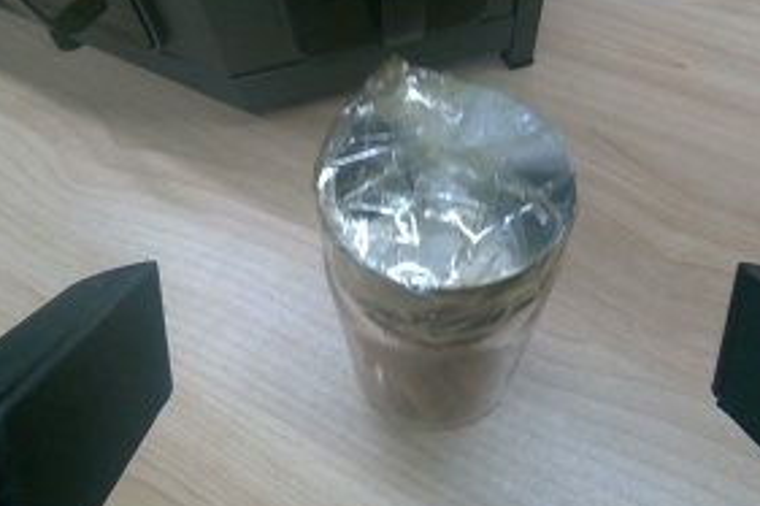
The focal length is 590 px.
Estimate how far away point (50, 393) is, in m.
0.064
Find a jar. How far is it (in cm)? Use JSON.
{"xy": [442, 258], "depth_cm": 10.8}
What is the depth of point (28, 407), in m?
0.061
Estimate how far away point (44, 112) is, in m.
0.273
